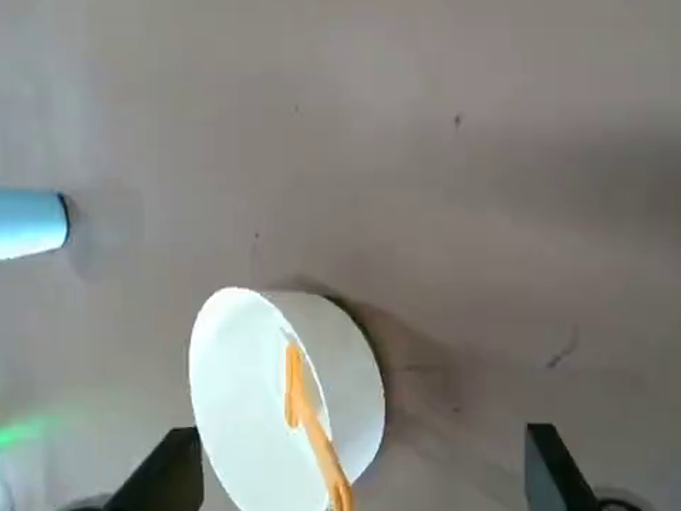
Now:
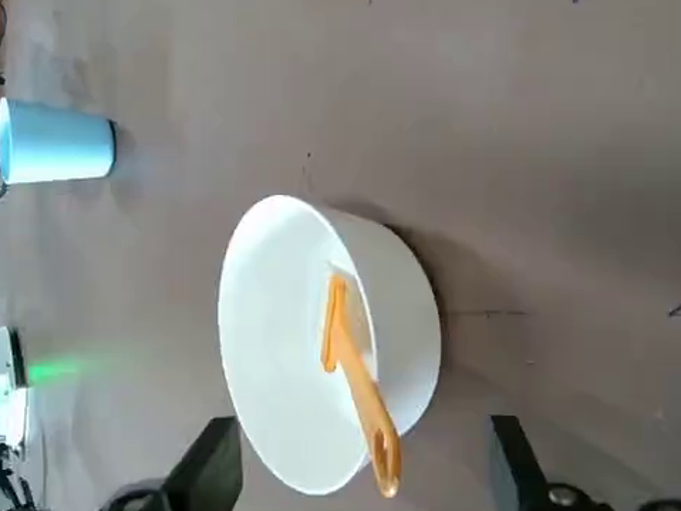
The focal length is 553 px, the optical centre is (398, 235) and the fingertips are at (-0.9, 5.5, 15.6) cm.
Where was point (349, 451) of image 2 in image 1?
[313, 500]
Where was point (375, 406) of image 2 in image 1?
[330, 460]
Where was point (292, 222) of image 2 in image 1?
[246, 309]
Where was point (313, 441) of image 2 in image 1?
[283, 491]
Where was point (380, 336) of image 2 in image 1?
[331, 402]
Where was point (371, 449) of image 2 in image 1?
[332, 497]
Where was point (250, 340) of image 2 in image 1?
[221, 406]
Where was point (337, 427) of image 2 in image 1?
[303, 478]
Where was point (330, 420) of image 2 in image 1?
[297, 472]
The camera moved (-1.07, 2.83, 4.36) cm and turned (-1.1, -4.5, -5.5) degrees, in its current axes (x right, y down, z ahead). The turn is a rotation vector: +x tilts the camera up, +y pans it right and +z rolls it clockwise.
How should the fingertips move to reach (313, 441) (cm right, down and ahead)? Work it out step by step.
Same point in image 1: (283, 491)
Lens distortion: small
Corrected for the turn = (283, 491) rotated by (1.1, 4.5, 5.5) degrees = (306, 465)
Parallax in y = 465 - 441 = 24 px
Pixels from centre = 465 - 235 = 230 px
Depth = (focal length × move down - pixels from centre × move ahead) / parallax = (553 × 2.83 - 230 × 4.36) / 24 = (1564.99 - 1002.8) / 24 = 562.19 / 24 = 23.4 cm
Right of the camera = (x - centre x) × depth / focal length = (313 - 398) × 23.4 / 553 = -3.6 cm
Down from the camera = (y - centre y) × depth / focal length = (441 - 235) × 23.4 / 553 = 8.7 cm
Offset = (right, down, depth) - fingertips = (-3.6, 8.7, 23.4) - (-0.9, 5.5, 15.6) = (-2.7, 3.2, 7.8) cm
Between the fingers? no
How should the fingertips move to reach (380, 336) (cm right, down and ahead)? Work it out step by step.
Same point in image 1: (331, 402)
Lens distortion: small
Corrected for the turn = (331, 402) rotated by (1.1, 4.5, 5.5) degrees = (360, 384)
Parallax in y = 384 - 336 = 48 px
Pixels from centre = 384 - 235 = 149 px
Depth = (focal length × move down - pixels from centre × move ahead) / parallax = (553 × 2.83 - 149 × 4.36) / 48 = (1564.99 - 649.64) / 48 = 915.35 / 48 = 19.1 cm
Right of the camera = (x - centre x) × depth / focal length = (380 - 398) × 19.1 / 553 = -0.6 cm
Down from the camera = (y - centre y) × depth / focal length = (336 - 235) × 19.1 / 553 = 3.5 cm
Offset = (right, down, depth) - fingertips = (-0.6, 3.5, 19.1) - (-0.9, 5.5, 15.6) = (0.3, -2.0, 3.5) cm
Between the fingers? no
